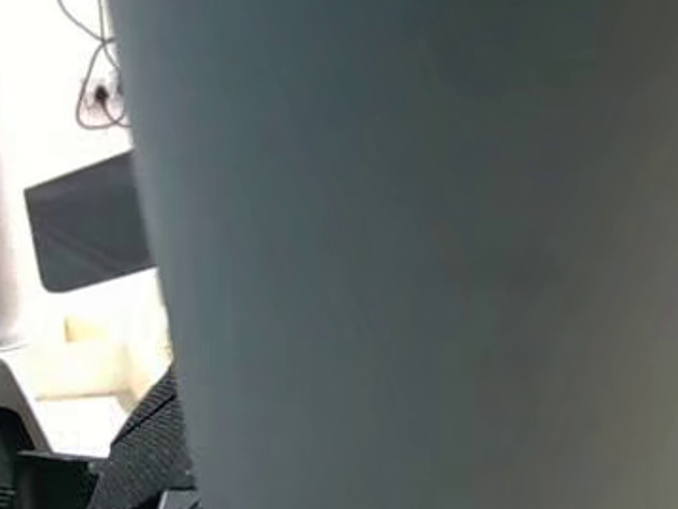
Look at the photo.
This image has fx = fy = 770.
Not the pixel distance, the real one: how far is the point at 31,356 from the leg at 506,150? Answer in a sentence. -> Between the point at 31,356 and the leg at 506,150, the distance is 0.37 m.
How far does the leg at 506,150 lie from the point of view of this shot? Answer in a sentence. -> The leg at 506,150 lies at roughly 0.04 m from the camera.
For this image, determine the depth of the point at 403,109. Answer in a sentence. -> From the viewpoint of this photo, the point at 403,109 is 0.04 m away.
